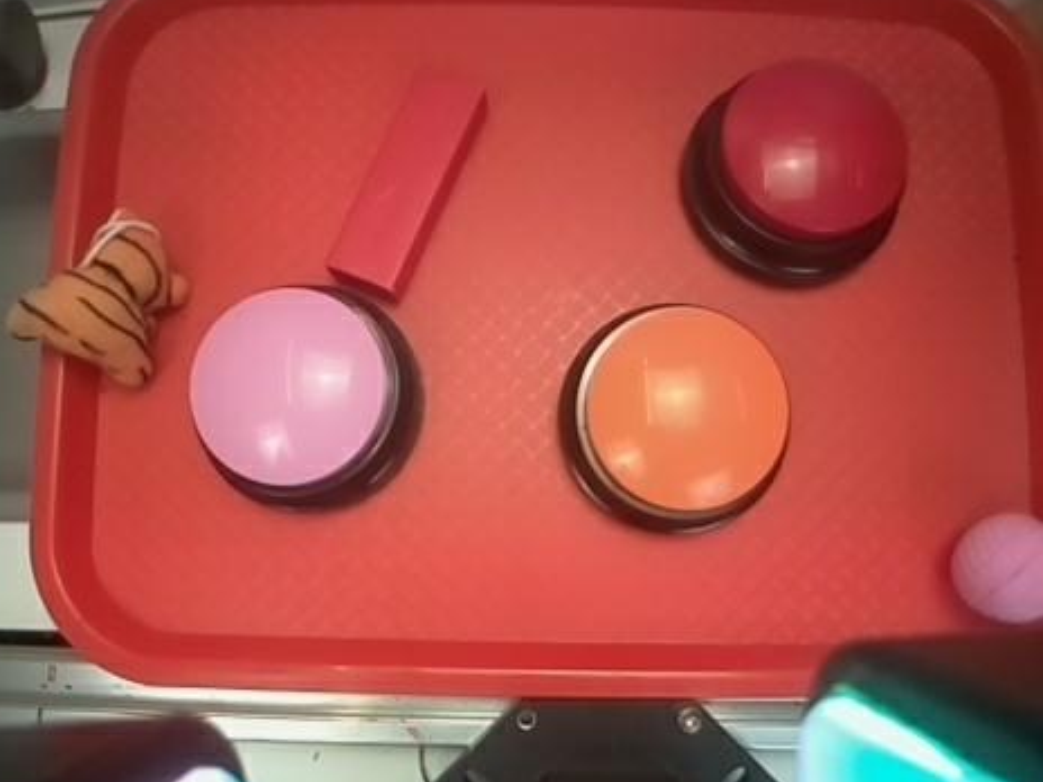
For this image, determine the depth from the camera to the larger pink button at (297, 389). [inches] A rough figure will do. 10
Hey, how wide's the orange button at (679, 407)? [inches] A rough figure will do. 3
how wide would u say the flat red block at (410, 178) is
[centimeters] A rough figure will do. 3
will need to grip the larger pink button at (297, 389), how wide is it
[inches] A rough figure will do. 3
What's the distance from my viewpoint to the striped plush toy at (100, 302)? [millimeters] 254
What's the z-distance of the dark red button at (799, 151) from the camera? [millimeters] 257
